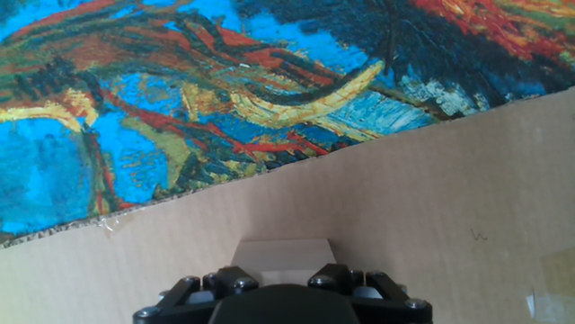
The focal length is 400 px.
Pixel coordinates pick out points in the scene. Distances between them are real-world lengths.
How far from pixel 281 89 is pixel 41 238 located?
7.35 inches

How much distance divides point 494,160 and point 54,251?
299 millimetres

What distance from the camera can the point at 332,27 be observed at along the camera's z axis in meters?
0.270

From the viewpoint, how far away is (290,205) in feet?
0.887

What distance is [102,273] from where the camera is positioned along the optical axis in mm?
270

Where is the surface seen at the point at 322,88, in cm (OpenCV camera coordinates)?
(2.2, -4.7, 27.2)

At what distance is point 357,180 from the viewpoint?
0.272 m

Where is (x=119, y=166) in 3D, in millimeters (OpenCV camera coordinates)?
(-114, 5, 271)

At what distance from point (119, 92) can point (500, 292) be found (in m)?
0.290

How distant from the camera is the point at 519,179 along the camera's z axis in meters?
0.274

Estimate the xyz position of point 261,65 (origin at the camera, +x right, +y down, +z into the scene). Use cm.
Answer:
(-1.9, -6.2, 27.0)

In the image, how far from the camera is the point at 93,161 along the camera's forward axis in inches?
10.65

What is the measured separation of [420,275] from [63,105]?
262 millimetres

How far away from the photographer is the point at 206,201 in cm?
26.9

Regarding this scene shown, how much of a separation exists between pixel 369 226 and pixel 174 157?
139mm

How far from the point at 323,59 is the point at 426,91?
0.238ft

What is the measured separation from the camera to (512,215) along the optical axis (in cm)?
27.5

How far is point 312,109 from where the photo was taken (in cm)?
27.2
